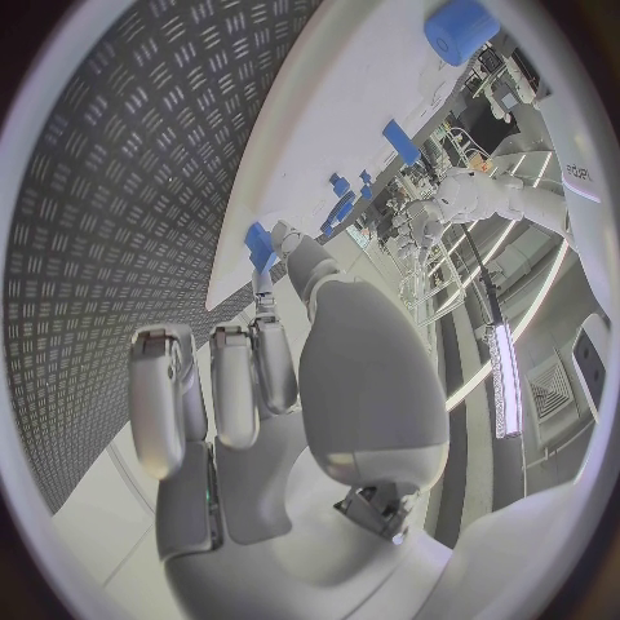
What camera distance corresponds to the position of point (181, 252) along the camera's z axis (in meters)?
0.085

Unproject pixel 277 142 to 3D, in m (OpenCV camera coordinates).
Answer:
(-0.012, -0.059, 0.063)

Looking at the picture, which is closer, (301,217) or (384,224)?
(301,217)

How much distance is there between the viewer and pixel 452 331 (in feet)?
7.908

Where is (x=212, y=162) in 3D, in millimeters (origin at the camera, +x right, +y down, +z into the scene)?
(-41, -52, 60)

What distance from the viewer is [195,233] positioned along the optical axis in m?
0.085

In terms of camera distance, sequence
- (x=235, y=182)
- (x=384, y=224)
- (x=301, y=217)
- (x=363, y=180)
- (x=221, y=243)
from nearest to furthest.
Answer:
(x=235, y=182) → (x=221, y=243) → (x=301, y=217) → (x=363, y=180) → (x=384, y=224)

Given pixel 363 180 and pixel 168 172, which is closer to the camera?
pixel 168 172

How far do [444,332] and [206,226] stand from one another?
356.9cm

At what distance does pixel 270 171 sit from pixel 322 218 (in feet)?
0.706

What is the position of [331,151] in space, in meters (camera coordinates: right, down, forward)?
(0.017, -0.081, 0.093)

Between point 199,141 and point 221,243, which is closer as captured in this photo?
point 199,141

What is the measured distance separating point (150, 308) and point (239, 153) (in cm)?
9.5

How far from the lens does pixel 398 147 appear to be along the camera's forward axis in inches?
4.67

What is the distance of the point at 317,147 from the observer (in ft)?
0.259

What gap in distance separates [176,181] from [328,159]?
0.299ft

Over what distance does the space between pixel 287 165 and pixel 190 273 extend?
0.283ft

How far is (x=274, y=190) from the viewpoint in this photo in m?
0.084

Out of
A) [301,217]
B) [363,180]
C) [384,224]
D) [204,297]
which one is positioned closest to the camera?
[204,297]

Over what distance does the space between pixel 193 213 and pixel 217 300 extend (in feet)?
0.356

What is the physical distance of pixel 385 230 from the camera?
1.896 m

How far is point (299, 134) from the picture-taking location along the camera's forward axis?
62mm

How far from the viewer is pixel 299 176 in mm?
90
